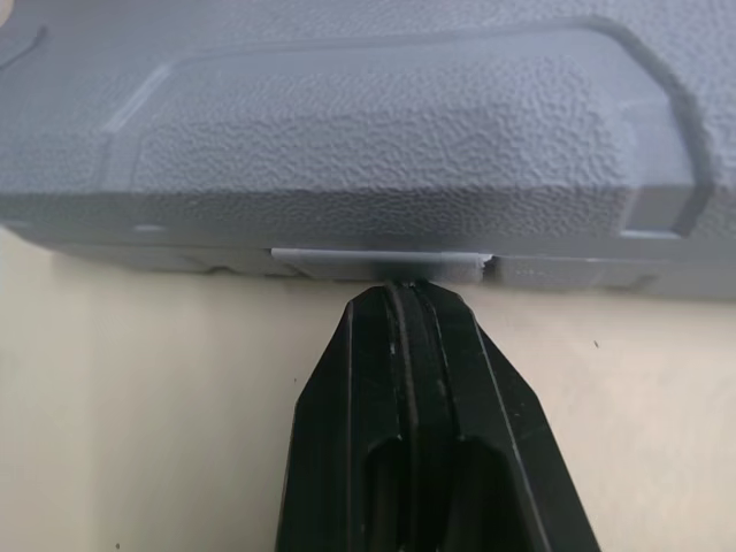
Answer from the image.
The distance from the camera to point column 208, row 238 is 8.3cm.
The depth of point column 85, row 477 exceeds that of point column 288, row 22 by 3.1cm.
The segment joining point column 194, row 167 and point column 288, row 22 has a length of 3.0cm.
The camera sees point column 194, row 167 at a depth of 6.6cm.
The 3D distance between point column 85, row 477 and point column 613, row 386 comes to 11.7cm.
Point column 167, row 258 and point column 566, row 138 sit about 8.6cm from each other.
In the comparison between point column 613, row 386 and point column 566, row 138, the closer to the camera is point column 566, row 138.
